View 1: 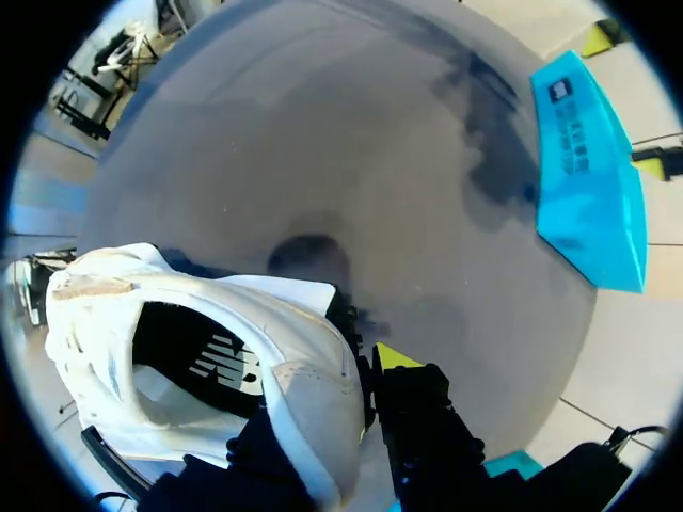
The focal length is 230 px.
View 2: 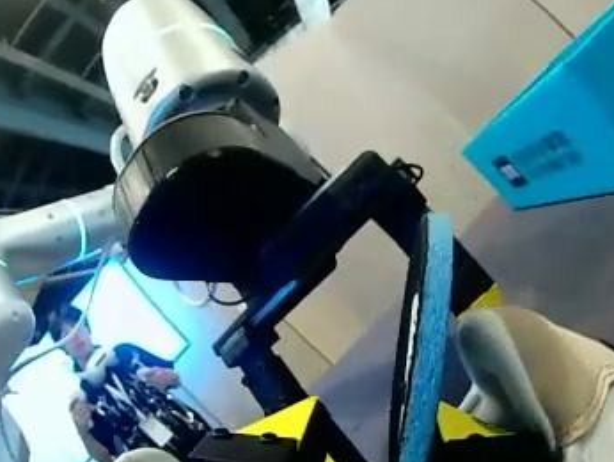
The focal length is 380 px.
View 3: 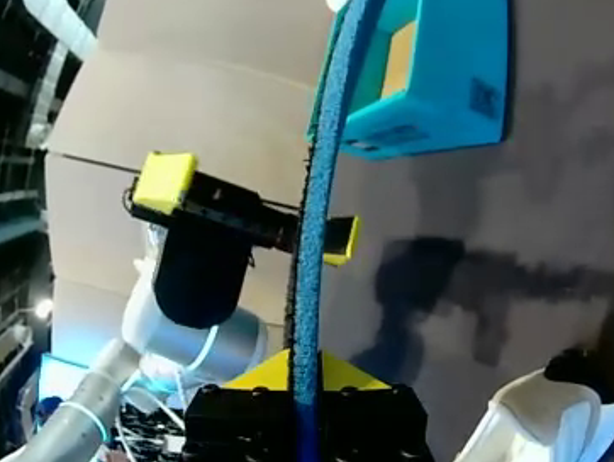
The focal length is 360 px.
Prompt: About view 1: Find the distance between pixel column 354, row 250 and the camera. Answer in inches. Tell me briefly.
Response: Pixel column 354, row 250 sits about 7.6 inches away.

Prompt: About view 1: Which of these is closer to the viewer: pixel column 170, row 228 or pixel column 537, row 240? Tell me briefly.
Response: The closer one is pixel column 170, row 228.

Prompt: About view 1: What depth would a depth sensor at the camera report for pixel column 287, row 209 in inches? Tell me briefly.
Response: It's about 7.2 inches away.

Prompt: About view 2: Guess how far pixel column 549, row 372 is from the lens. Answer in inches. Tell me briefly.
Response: Roughly 2.9 inches from the viewpoint.

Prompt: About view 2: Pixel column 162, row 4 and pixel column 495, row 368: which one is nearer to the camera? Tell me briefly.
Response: Pixel column 495, row 368 is closest.

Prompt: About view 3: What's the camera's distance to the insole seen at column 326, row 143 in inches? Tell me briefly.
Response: The insole seen at column 326, row 143 sits about 3.4 inches away.

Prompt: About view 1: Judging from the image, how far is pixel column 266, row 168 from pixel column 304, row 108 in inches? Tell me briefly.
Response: Straight line: 2.9 inches.

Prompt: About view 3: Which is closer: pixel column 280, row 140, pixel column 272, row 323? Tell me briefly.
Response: It looks like pixel column 280, row 140 is nearer.

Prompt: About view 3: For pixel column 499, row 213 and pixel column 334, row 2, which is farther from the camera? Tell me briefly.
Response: Pixel column 334, row 2 is the more distant one.

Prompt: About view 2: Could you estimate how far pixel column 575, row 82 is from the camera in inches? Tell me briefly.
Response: About 9.5 inches from the camera.

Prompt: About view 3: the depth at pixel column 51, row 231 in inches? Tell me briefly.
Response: Roughly 60.6 inches.

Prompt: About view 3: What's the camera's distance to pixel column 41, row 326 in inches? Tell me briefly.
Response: I'd estimate 210.2 inches.

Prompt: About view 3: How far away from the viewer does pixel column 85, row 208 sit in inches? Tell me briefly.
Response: That's 59.2 inches.

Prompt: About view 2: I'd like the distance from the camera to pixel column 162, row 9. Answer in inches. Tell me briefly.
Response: 9.2 inches, roughly.

